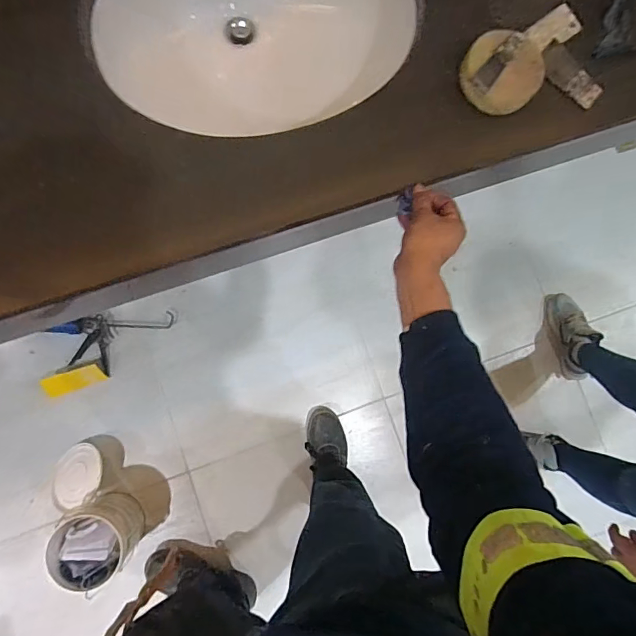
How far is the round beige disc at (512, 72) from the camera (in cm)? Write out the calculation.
Edges: (458, 72), (545, 72)
Physical size ≈ 11.3 cm
Size in the image = 545 − 458 = 87 px
Focal length ≈ 450 px
Distance from the camera = focal length × physical size / size in the image = 450 × 11.3 / 87 = 58.4 cm
